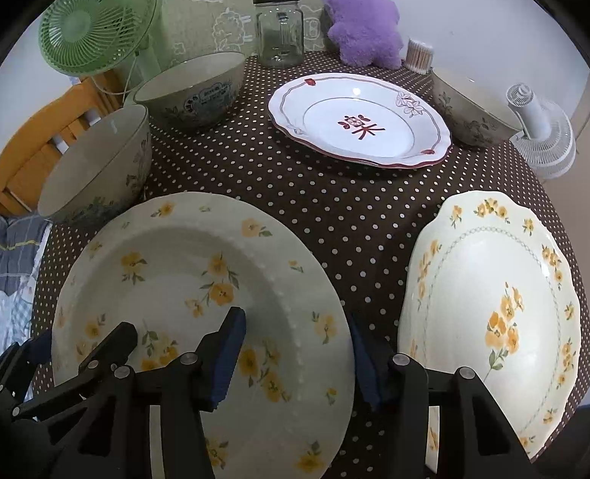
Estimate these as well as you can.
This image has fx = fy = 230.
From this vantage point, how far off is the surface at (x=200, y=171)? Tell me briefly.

The camera is 19.1 cm from the surface at (x=200, y=171).

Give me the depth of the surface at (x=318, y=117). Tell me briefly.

Somewhere near 21.3 cm.

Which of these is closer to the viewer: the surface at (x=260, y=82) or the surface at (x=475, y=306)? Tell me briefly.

The surface at (x=475, y=306) is closest.

